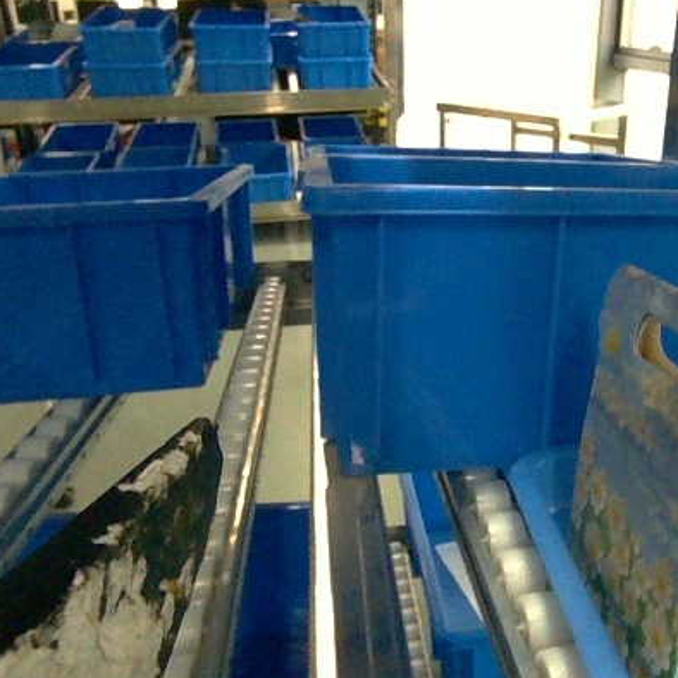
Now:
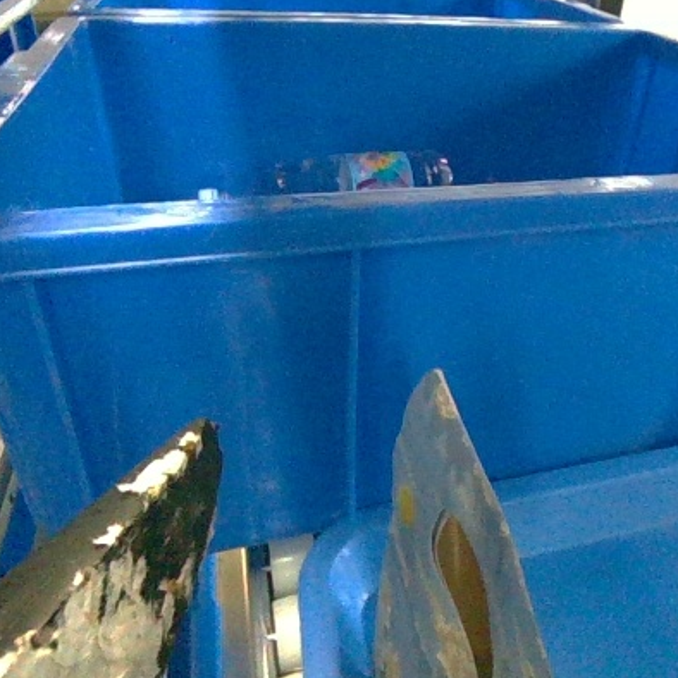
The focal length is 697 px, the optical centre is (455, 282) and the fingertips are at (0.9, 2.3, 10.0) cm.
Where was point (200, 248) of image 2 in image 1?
[476, 206]
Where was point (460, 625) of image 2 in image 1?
[660, 372]
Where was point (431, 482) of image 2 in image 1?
[631, 310]
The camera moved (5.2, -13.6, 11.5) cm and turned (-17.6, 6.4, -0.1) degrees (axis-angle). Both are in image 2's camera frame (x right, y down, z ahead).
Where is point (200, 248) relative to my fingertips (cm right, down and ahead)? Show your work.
In image 1: (476, 206)
Lens distortion: small
Corrected for the turn = (476, 206) rotated by (17.6, -6.4, 0.1) degrees = (396, -27)
Parallax in y = -27 - 248 = -275 px
Pixels from centre = -27 - 282 = -309 px
Depth = (focal length × move down - pixels from centre × move ahead) / parallax = (697 × (-13.6) - (-309) × 11.5) / (-275) = (-9479.2 - (-3553.5)) / (-275) = -5925.7 / (-275) = 21.5 cm
Right of the camera = (x - centre x) × depth / focal length = (200 - 455) × 21.5 / 697 = -7.9 cm
Down from the camera = (y - centre y) × depth / focal length = (248 - 282) × 21.5 / 697 = -1.0 cm
Offset = (right, down, depth) - fingertips = (-7.9, -1.0, 21.5) - (0.9, 2.3, 10.0) = (-8.8, -3.3, 11.5) cm
Between the fingers? no
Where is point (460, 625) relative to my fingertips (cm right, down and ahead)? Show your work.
In image 1: (660, 372)
Lens distortion: small
Corrected for the turn = (660, 372) rotated by (17.6, -6.4, 0.1) degrees = (578, 157)
Parallax in y = 157 - 625 = -468 px
Pixels from centre = 157 - 282 = -125 px
Depth = (focal length × move down - pixels from centre × move ahead) / parallax = (697 × (-13.6) - (-125) × 11.5) / (-468) = (-9479.2 - (-1437.5)) / (-468) = -8041.7 / (-468) = 17.2 cm
Right of the camera = (x - centre x) × depth / focal length = (460 - 455) × 17.2 / 697 = 0.1 cm
Down from the camera = (y - centre y) × depth / focal length = (625 - 282) × 17.2 / 697 = 8.5 cm
Offset = (right, down, depth) - fingertips = (0.1, 8.5, 17.2) - (0.9, 2.3, 10.0) = (-0.8, 6.2, 7.2) cm
Between the fingers? no
